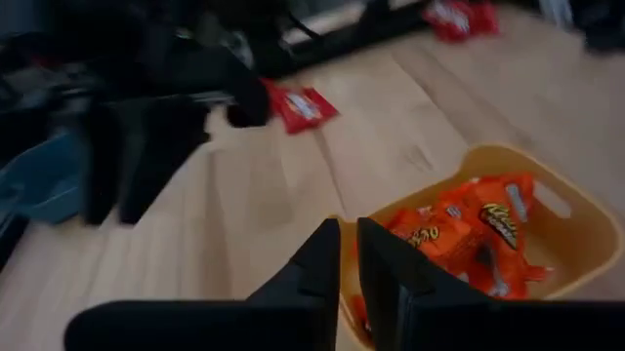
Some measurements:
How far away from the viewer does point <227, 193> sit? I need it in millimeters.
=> About 342 millimeters.
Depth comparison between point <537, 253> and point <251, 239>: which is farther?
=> Point <251, 239>.
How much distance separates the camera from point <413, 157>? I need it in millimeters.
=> About 308 millimeters.
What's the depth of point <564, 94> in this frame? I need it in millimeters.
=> About 314 millimeters.
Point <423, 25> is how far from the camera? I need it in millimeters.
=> About 471 millimeters.
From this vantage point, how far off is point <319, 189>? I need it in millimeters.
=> About 312 millimeters.
